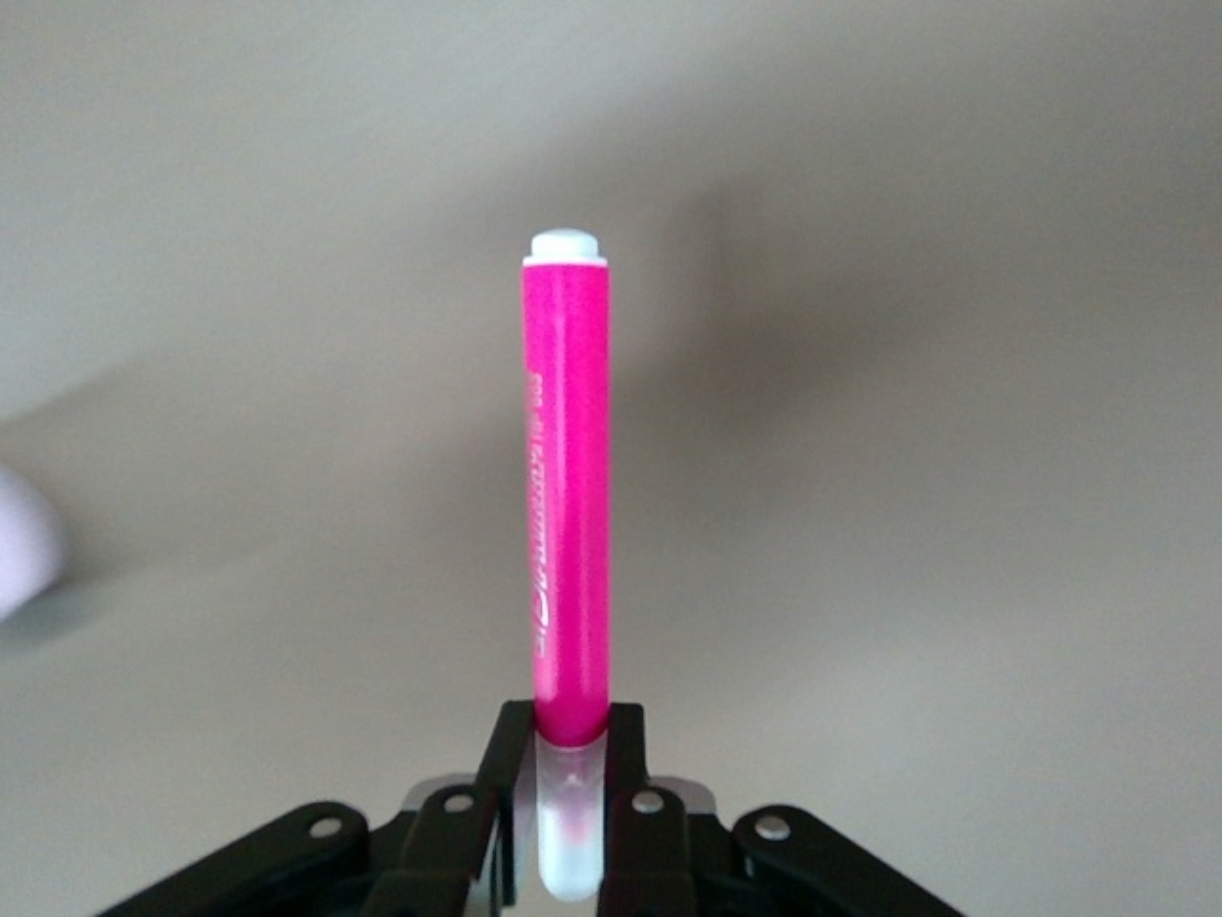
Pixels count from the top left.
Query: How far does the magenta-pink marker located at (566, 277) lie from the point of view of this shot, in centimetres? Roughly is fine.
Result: Roughly 13 centimetres from the viewpoint.
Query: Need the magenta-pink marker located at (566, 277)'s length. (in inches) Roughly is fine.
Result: I make the magenta-pink marker located at (566, 277) about 4 inches.
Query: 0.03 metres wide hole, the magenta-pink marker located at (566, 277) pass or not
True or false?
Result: true
